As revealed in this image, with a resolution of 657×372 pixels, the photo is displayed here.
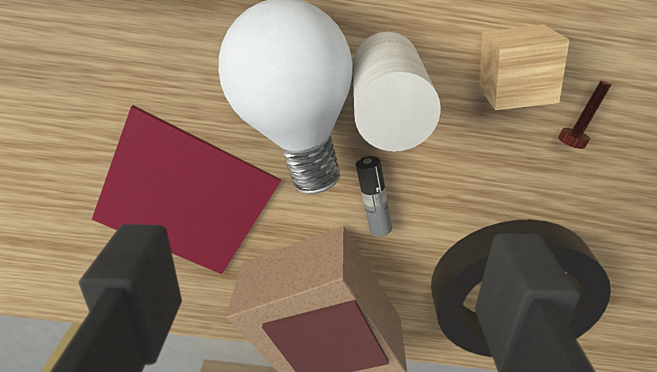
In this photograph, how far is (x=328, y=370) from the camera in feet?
0.91

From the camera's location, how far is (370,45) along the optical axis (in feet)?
0.65

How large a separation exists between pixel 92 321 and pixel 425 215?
0.23 meters

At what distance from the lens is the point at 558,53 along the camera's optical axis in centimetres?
18.2

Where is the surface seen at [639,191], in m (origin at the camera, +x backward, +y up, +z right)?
(-0.253, -0.003, 0.186)

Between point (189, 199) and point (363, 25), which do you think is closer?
point (363, 25)

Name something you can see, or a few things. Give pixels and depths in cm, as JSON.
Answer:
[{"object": "bolt", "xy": [579, 127], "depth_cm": 22.2}, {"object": "block", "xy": [522, 67], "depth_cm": 18.6}, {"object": "battery", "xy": [374, 195], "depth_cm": 24.4}, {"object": "bulb", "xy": [290, 84], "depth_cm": 16.4}, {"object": "tile", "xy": [327, 339], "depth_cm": 25.9}, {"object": "box", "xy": [312, 287], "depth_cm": 24.1}]

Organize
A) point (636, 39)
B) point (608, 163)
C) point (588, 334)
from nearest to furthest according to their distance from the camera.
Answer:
point (636, 39)
point (608, 163)
point (588, 334)

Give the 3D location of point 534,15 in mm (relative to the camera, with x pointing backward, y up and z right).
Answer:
(-201, 81, 98)

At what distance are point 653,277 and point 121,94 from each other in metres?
0.36

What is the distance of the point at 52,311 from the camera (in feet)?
1.09

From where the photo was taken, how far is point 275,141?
0.20 meters

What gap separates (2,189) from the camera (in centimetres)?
26.9

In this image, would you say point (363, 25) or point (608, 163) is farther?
point (608, 163)

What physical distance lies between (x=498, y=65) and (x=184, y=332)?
0.982ft

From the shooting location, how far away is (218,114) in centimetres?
23.5

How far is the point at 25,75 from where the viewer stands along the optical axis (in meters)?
0.23

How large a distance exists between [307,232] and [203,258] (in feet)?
0.25
